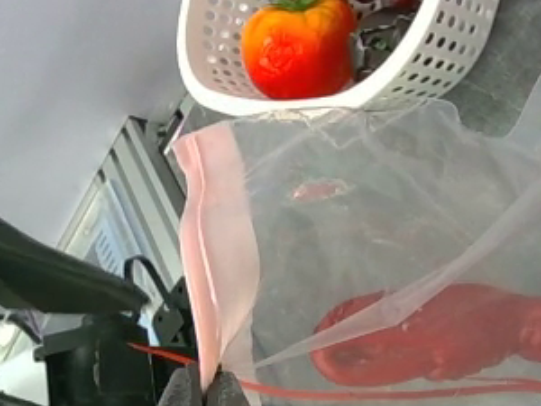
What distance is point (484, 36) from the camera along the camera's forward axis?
434 mm

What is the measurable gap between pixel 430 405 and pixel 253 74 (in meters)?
0.292

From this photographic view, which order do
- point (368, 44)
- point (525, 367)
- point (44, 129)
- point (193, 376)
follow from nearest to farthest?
point (193, 376) → point (525, 367) → point (368, 44) → point (44, 129)

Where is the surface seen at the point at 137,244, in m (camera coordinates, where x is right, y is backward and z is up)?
(-0.134, -0.706, -0.042)

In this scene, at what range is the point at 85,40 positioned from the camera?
0.682 metres

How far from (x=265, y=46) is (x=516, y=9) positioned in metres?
0.151

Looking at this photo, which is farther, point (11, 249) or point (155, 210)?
point (155, 210)

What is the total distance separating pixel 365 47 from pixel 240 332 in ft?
1.077

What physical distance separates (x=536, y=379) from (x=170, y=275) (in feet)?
1.375

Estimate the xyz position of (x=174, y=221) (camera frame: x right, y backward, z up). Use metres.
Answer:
(-0.092, -0.669, -0.018)

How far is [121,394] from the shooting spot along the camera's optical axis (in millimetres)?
463

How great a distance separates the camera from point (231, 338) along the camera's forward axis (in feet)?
0.459

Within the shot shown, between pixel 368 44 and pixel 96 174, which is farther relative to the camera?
pixel 96 174

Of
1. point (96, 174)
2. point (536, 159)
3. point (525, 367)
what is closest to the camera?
point (525, 367)

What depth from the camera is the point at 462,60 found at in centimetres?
42.9

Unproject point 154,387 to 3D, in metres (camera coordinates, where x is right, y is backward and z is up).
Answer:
(-0.083, -0.487, -0.130)

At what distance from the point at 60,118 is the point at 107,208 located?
0.107 m

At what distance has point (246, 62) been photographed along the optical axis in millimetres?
492

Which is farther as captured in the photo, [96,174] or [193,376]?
[96,174]

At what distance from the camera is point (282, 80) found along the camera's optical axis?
478 millimetres

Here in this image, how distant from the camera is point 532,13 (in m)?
0.428

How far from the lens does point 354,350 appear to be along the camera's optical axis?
0.238 metres

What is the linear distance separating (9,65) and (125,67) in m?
0.114
